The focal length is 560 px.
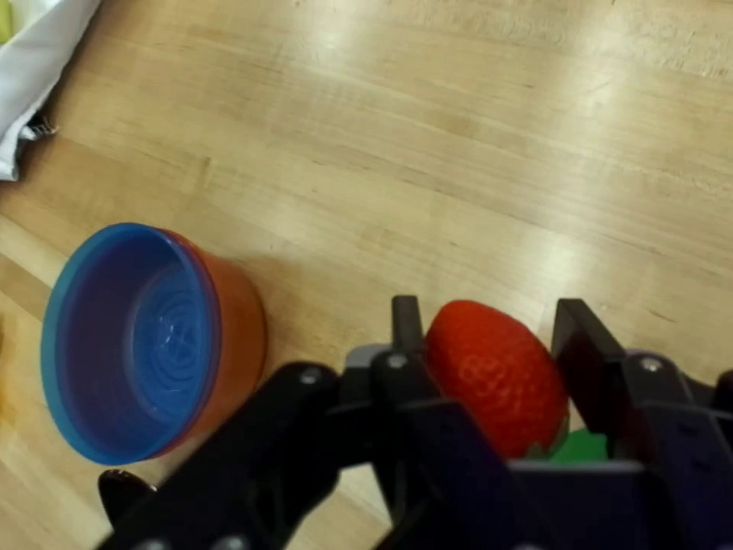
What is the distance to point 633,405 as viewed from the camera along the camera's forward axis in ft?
0.339

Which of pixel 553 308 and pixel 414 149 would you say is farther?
pixel 414 149

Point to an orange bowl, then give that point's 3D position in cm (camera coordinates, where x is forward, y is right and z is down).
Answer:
(238, 343), at (28.1, -6.3, 3.4)

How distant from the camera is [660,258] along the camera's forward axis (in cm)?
22.3

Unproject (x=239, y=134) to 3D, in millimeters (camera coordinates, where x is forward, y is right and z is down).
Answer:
(345, -77, -85)

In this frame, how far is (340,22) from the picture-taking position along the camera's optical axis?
0.317 meters

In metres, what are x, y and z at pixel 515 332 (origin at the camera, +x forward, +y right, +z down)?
(0.155, 0.042, 0.016)

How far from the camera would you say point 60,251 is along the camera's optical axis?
16.48 inches

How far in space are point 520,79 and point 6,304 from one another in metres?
0.410

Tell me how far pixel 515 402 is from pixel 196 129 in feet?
0.967

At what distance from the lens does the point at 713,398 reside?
11.6 centimetres

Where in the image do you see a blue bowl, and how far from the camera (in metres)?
(132,343), 0.338 metres

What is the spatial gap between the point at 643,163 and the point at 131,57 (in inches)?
13.70

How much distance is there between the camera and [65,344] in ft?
1.037

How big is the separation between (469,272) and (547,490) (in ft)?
0.587

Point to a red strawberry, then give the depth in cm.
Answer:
(496, 373), 14.3 cm

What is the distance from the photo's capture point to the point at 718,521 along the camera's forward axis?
0.071m

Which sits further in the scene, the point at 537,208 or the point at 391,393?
the point at 537,208

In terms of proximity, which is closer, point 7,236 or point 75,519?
point 75,519

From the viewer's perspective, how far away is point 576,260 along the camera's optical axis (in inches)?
9.40
